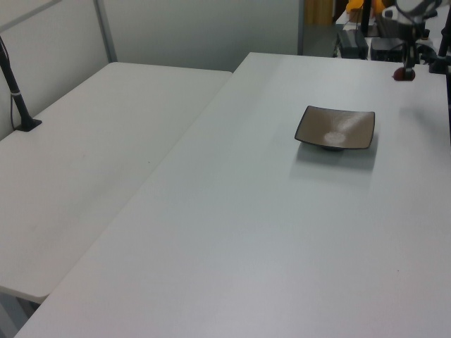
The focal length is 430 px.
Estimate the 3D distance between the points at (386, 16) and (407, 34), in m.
0.09
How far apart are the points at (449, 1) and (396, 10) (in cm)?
15.4
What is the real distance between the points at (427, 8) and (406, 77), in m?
0.29
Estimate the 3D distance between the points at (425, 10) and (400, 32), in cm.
16.4
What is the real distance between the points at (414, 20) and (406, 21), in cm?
2.2
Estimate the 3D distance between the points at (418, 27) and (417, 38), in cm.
3.4
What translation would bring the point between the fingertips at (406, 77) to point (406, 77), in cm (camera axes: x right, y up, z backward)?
-0.7, -0.6, 1.7
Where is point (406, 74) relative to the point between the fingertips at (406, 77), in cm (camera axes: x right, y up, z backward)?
-1.3, 0.4, 2.4
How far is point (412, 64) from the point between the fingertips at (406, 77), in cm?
7.8
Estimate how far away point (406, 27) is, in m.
1.26
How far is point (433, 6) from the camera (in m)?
1.11
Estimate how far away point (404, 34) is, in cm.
127.1
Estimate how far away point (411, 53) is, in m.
1.28
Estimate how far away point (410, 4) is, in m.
1.10
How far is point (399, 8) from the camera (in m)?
1.13
